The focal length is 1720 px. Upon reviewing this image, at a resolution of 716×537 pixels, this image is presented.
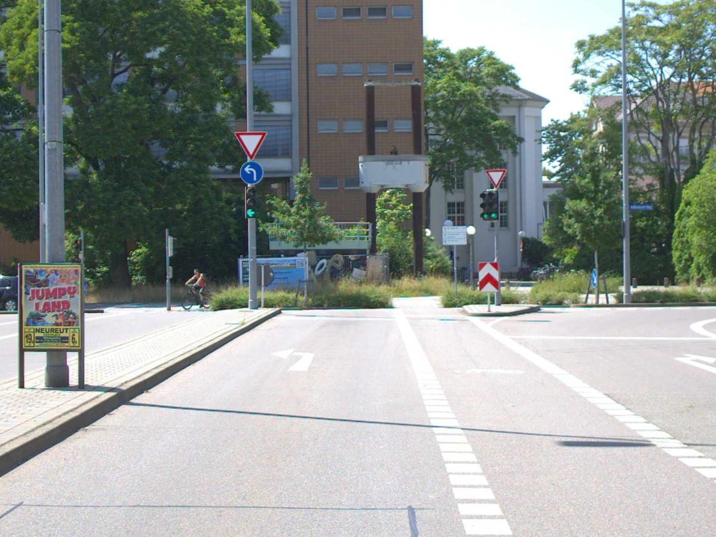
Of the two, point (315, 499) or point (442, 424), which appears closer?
point (315, 499)

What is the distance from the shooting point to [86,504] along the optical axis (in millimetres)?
10635

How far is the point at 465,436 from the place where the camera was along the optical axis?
48.8 feet

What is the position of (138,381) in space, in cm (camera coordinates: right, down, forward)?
(-238, 122, 1855)

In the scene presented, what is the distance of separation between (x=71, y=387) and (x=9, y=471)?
5979 millimetres

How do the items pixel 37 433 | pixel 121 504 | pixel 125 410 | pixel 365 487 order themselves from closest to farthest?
pixel 121 504 < pixel 365 487 < pixel 37 433 < pixel 125 410

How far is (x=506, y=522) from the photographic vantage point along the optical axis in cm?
1008

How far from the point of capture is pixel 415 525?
32.2ft

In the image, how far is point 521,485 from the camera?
38.5ft

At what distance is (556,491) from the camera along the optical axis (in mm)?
11383

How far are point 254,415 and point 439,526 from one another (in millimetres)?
6847

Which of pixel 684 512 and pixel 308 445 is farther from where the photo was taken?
pixel 308 445

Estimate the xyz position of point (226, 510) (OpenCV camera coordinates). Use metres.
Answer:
(-0.80, 1.45, 10.39)

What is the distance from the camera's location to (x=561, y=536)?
31.1 ft

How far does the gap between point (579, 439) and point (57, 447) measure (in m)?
4.61

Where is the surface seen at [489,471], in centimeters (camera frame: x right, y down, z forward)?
(95, 146, 1239)

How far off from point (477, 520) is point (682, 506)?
156 cm

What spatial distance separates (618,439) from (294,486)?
4.23m

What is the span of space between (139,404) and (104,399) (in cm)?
86

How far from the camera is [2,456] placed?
38.8 ft

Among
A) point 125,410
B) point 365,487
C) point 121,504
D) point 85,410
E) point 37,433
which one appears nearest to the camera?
point 121,504

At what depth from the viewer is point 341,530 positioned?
9.57 m

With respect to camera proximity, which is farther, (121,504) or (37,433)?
(37,433)
